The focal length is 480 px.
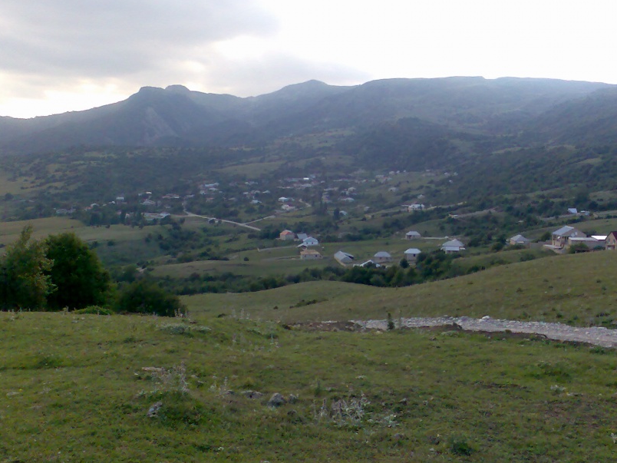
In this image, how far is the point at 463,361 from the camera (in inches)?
531

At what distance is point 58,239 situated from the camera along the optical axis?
29146 mm

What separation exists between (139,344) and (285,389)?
194 inches

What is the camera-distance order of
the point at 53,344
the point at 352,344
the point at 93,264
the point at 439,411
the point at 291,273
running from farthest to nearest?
the point at 291,273, the point at 93,264, the point at 352,344, the point at 53,344, the point at 439,411

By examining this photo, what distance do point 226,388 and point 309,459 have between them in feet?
10.8

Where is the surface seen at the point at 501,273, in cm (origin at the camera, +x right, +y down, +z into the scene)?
(1229, 271, 3028)

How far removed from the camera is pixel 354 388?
11040mm

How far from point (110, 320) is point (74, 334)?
2.69 meters

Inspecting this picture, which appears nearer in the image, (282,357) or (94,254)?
(282,357)

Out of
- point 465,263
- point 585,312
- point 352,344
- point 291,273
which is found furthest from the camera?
point 291,273

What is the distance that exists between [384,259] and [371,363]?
61.2 meters

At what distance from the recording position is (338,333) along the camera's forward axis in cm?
1872

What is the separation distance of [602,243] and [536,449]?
51353 millimetres

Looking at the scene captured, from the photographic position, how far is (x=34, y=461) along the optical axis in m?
7.11

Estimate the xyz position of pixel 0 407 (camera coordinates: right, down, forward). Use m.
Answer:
(-5.74, 3.28, 8.92)

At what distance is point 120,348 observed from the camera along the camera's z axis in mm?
13038

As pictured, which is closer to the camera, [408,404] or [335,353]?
[408,404]

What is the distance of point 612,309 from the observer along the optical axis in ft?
64.6

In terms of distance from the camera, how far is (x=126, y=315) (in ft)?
69.9

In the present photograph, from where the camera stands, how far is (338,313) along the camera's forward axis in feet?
102

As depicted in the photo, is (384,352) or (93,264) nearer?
(384,352)

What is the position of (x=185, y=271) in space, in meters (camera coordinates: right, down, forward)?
(-18.72, 6.13, 72.84)

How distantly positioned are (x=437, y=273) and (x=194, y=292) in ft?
96.2
